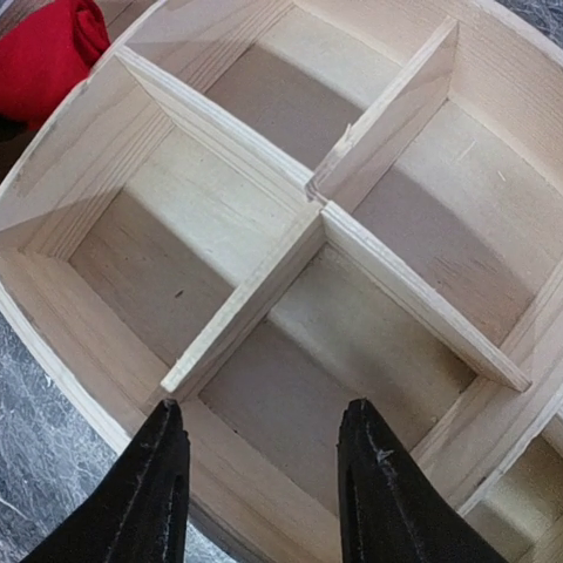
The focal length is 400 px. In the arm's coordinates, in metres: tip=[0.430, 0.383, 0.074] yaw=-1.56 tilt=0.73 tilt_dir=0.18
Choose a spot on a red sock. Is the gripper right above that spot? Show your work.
Red sock: at (21, 79)
Where the gripper would land: (289, 389)
Gap right in the image ≈ -0.074 m
Gap up in the image ≈ 0.092 m
Image right, in the arm's axes = (cos(yaw), sin(yaw)) = (cos(-1.56), sin(-1.56)) = (0.011, -1.000)
Image up, in the arm's axes = (-sin(yaw), cos(yaw)) = (1.000, 0.011)
Move = gap right × image right + gap up × image up = -0.074 × (0.011, -1.000) + 0.092 × (1.000, 0.011) = (0.091, 0.075) m
New position = tip + move = (0.430, 0.383) + (0.091, 0.075) = (0.521, 0.458) m
Length of the move = √(0.091² + 0.075²) = 0.118 m
Lined up (within 0.02 m)? 0.118 ≥ 0.02, so no
